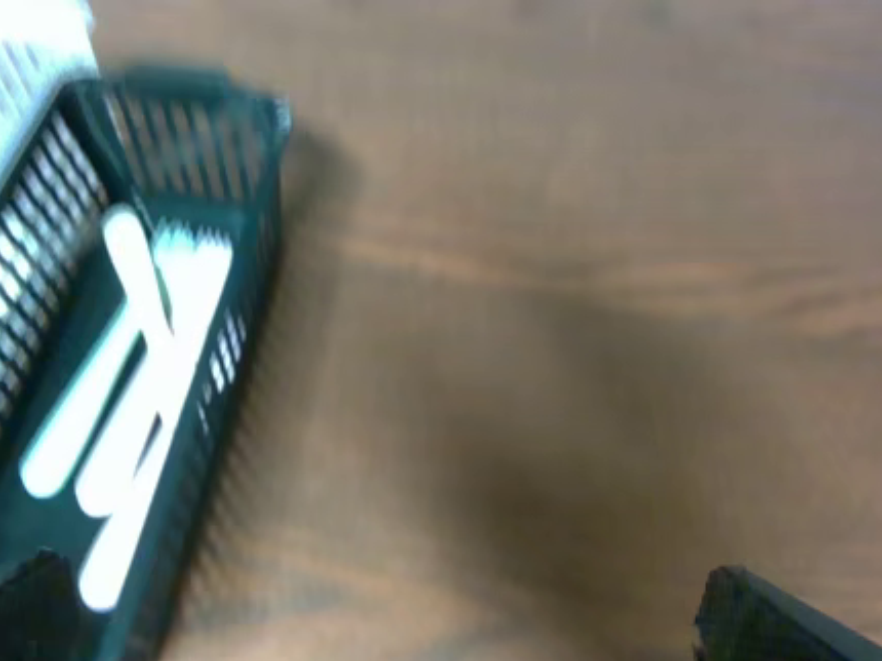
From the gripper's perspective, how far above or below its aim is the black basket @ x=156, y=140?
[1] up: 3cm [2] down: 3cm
[1] up: 3cm
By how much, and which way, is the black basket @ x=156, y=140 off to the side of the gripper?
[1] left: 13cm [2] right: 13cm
[1] left: 13cm
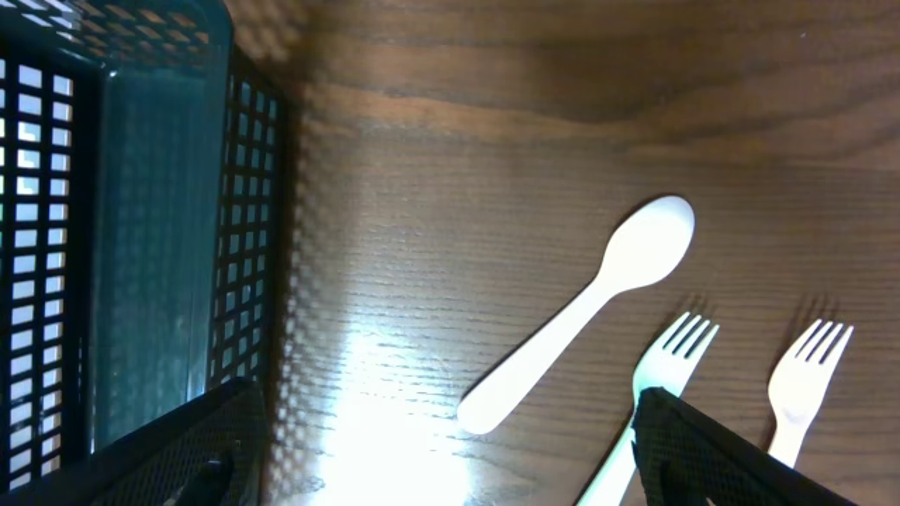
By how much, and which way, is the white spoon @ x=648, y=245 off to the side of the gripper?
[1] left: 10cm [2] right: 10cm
[2] right: 10cm
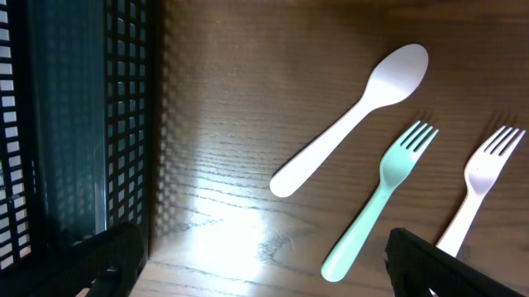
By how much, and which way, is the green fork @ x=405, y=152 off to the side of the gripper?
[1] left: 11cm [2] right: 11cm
[2] right: 11cm
